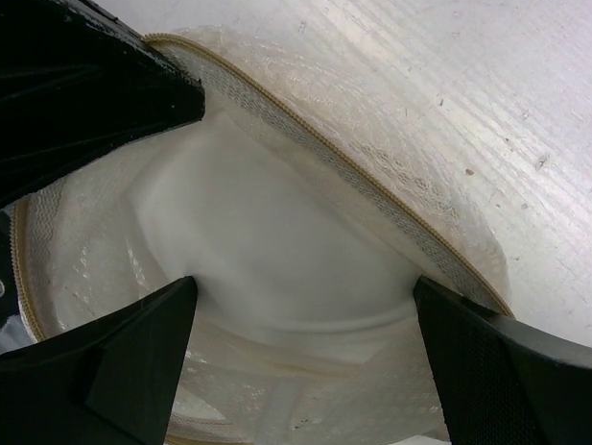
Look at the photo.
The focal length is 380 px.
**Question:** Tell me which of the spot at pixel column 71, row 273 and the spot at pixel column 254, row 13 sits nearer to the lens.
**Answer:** The spot at pixel column 71, row 273.

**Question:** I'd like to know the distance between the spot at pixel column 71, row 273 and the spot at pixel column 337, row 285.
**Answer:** 10.0cm.

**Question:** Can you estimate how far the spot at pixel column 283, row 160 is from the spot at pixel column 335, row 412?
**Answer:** 9.9cm.

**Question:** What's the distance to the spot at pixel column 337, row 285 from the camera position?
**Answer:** 14.1cm.

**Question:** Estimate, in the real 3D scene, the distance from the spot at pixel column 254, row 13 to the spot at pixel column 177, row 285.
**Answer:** 13.1cm.

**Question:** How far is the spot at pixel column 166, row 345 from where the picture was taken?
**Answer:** 11.7cm.

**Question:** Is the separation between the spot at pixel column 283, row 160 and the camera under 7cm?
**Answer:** Nope.

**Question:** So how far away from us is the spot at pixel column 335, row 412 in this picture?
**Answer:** 14.6cm.

